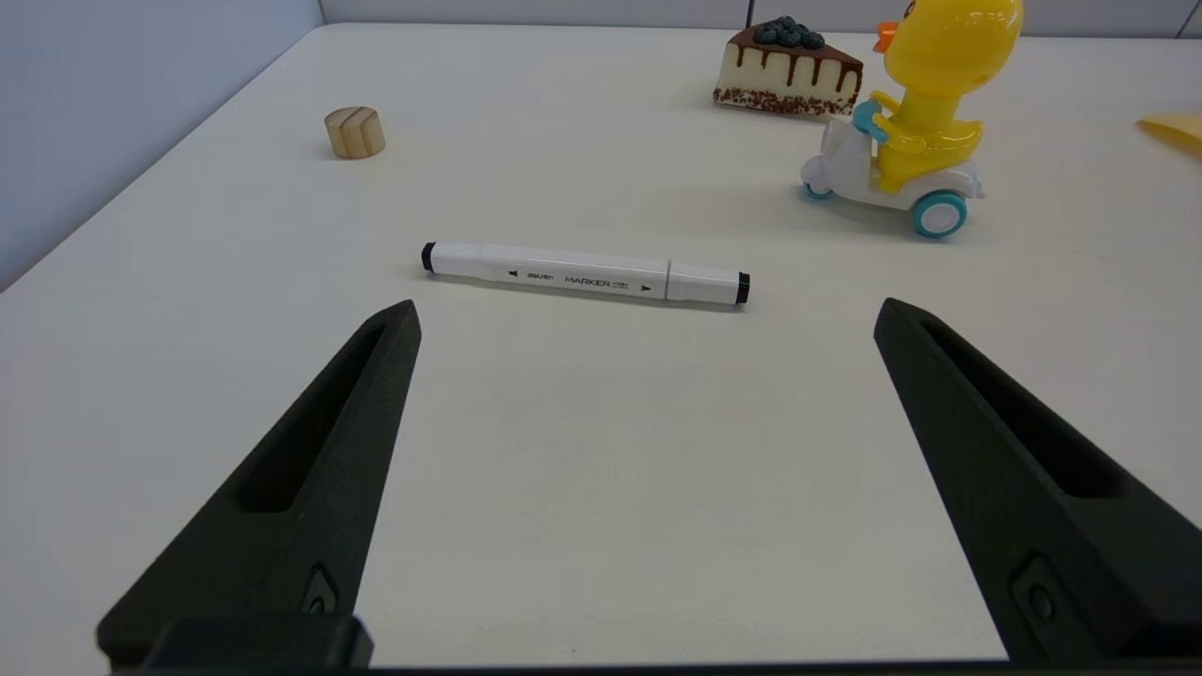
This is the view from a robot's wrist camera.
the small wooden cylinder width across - 3.3 centimetres
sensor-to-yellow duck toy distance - 29.4 centimetres
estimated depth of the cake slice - 40.4 centimetres
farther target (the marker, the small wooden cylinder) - the small wooden cylinder
